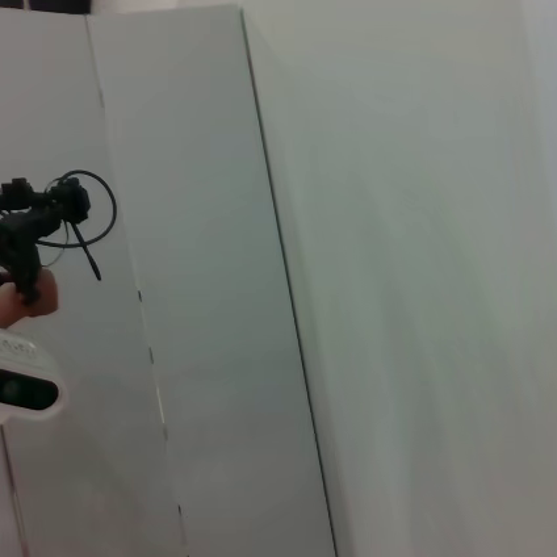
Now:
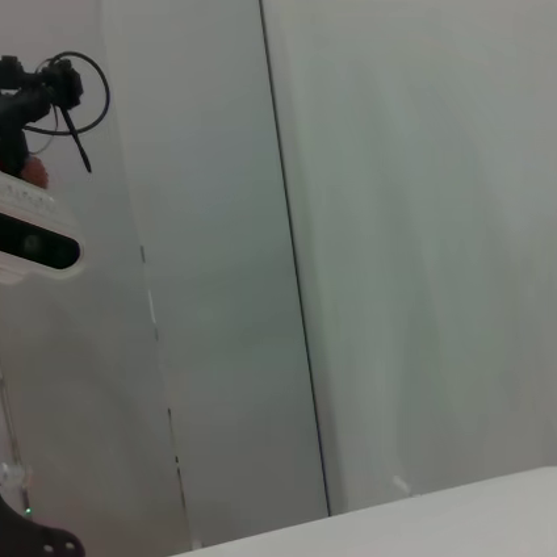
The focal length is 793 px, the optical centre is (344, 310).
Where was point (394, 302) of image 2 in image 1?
[400, 394]
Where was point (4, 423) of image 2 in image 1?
[15, 531]
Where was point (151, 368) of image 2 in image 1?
[161, 468]
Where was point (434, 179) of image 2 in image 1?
[431, 275]
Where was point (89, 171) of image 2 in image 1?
[99, 278]
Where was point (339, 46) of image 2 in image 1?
[335, 151]
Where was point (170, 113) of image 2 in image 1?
[175, 218]
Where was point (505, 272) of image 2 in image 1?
[506, 365]
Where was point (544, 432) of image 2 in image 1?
[556, 525]
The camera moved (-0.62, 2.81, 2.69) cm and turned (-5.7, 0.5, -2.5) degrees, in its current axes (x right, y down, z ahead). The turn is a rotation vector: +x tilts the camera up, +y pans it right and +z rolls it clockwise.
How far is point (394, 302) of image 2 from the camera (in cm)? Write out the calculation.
Same point in image 1: (400, 394)
Lens distortion: small
Corrected for the turn = (400, 394) rotated by (5.7, -0.5, 2.5) degrees = (391, 317)
Parallax in y = 317 - 302 = 15 px
Pixels from centre = 317 - 310 = 7 px
Depth = (focal length * move down - pixels from centre * move ahead) / parallax = (793 * 2.81 - 7 * 2.69) / 15 = (2228.33 - 18.83) / 15 = 2209.5 / 15 = 147.3 cm
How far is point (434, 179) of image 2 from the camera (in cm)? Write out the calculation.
Same point in image 1: (431, 275)
Lens distortion: small
Corrected for the turn = (431, 275) rotated by (5.7, -0.5, 2.5) degrees = (428, 199)
Parallax in y = 199 - 179 = 20 px
Pixels from centre = 199 - 310 = -111 px
Depth = (focal length * move down - pixels from centre * move ahead) / parallax = (793 * 2.81 - (-111) * 2.69) / 20 = (2228.33 - (-298.59)) / 20 = 2526.92 / 20 = 126.3 cm
